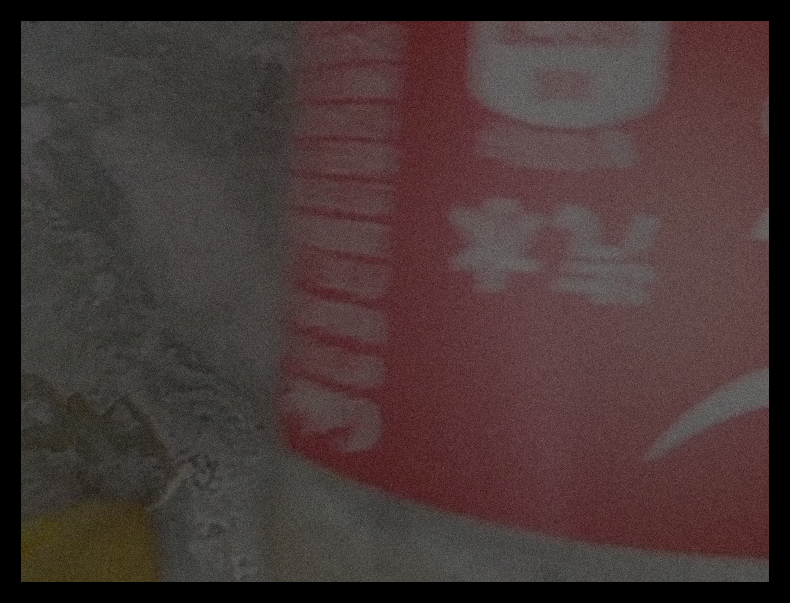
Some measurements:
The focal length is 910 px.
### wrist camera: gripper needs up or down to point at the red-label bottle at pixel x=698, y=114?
That's a move up.

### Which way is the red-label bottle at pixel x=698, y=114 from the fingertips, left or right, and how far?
0.009m to the right or so.

